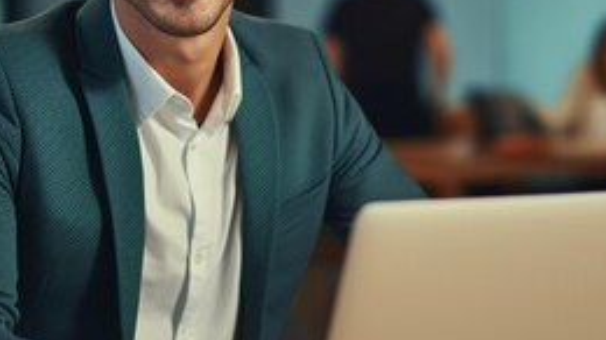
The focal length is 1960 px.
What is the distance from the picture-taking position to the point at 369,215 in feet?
4.86

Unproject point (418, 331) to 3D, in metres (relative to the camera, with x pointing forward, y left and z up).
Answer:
(1.56, -0.09, -0.13)

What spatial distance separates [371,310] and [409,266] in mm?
45

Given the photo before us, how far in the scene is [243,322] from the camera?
2.29 m

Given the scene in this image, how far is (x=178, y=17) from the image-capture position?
7.18ft

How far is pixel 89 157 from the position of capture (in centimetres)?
214

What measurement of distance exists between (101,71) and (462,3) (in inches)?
466

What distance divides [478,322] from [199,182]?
73cm

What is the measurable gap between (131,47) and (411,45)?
22.3ft

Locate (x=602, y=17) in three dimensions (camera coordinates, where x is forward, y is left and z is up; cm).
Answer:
(1197, -184, 94)

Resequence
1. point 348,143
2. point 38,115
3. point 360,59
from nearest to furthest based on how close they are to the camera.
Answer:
point 38,115 → point 348,143 → point 360,59

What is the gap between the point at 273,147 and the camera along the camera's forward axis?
7.55 ft

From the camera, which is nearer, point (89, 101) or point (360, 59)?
point (89, 101)

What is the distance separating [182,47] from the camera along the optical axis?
2243mm

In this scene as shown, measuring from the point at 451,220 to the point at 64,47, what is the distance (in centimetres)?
78

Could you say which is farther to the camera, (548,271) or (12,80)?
(12,80)

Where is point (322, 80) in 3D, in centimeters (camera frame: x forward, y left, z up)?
(245, -2, 11)

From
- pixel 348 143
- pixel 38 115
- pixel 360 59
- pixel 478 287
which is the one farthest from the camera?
pixel 360 59

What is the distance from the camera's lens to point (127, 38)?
7.41ft

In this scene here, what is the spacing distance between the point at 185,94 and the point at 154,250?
0.61ft

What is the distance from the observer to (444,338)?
1581 mm

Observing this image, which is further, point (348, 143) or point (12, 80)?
point (348, 143)

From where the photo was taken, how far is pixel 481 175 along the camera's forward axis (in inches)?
256
